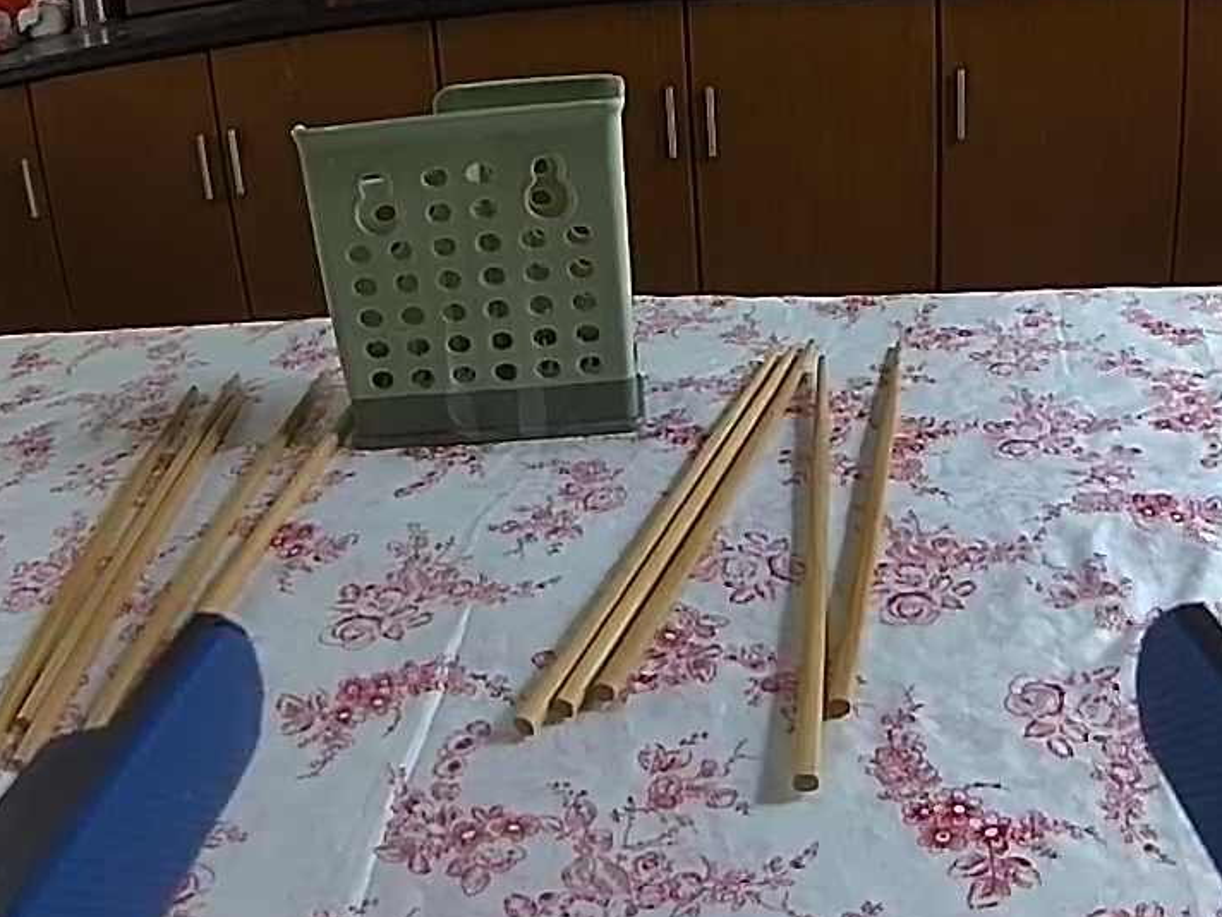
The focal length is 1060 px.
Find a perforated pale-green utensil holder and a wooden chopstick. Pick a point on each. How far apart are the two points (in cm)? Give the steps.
Perforated pale-green utensil holder: at (474, 253), depth ≈ 40.5 cm
Wooden chopstick: at (884, 399), depth ≈ 45.2 cm
Difference in the image plane ≈ 17.8 cm
Depth difference = 45.2 - 40.5 = 4.7 cm
Total distance = √(difference in the image plane² + depth difference²) = √(17.8² + 4.7²) = 18.4 cm
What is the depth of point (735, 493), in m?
0.386
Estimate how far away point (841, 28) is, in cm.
147.1
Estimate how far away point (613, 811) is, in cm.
24.4
